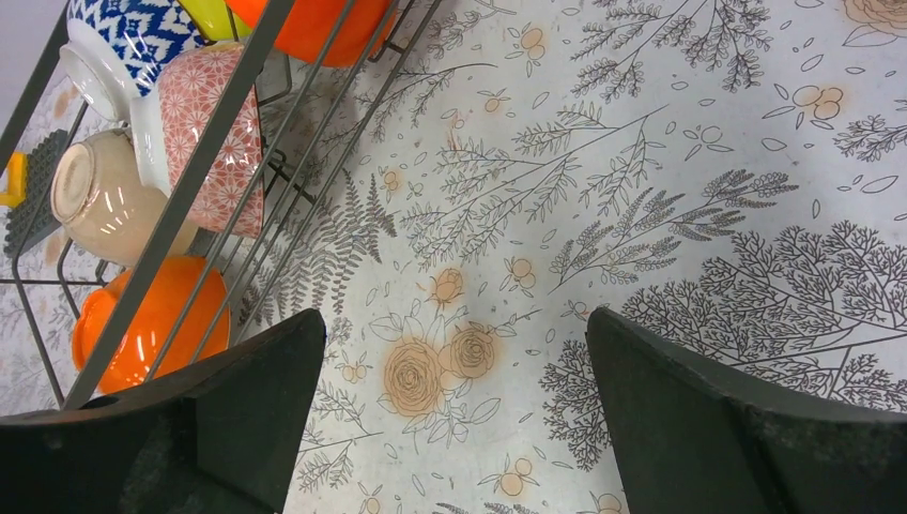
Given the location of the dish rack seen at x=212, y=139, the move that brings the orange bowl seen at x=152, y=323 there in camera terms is 8 centimeters right, 9 centimeters up and 8 centimeters back.
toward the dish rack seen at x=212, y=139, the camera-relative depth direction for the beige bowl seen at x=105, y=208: closer
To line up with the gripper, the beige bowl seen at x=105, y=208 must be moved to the right in this image.
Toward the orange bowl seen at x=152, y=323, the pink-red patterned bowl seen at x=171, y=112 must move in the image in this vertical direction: down.
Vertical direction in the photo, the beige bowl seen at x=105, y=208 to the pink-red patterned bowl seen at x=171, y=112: up.
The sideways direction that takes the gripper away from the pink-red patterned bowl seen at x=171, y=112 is right.
